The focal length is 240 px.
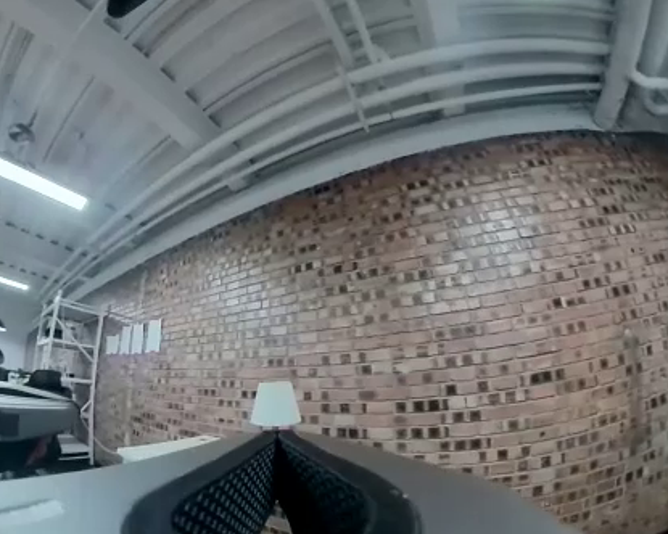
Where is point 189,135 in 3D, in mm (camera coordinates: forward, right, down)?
(1417, -944, -958)

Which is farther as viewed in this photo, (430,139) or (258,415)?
(430,139)

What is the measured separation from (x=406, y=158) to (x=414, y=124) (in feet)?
1.245

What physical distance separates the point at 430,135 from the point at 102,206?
3193 mm

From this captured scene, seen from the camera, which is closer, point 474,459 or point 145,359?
point 474,459

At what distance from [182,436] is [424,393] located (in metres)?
1.532

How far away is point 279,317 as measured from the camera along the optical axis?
132.9cm

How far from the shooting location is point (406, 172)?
1484 millimetres

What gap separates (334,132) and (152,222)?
67.18 inches

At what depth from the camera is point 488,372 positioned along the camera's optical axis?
938mm

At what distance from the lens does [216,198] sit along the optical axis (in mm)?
2011

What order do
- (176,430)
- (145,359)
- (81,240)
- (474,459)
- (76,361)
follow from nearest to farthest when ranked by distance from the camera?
(474,459), (176,430), (145,359), (76,361), (81,240)

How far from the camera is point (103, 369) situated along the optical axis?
1.667m

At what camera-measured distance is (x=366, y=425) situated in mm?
971

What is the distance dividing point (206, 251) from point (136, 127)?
3.939ft

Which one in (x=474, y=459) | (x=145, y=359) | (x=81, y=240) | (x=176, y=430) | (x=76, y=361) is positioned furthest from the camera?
(x=81, y=240)

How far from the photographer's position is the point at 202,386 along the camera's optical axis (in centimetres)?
127.6

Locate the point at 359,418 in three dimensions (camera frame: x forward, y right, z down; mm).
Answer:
(991, 146, 689)

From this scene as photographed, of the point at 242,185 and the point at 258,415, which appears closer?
the point at 258,415

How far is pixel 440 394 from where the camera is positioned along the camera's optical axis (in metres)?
0.952

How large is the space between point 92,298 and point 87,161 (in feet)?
6.702

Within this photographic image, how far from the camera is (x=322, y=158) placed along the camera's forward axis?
175.0cm

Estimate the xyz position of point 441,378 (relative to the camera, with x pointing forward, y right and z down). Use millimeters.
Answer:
(980, 491, 468)
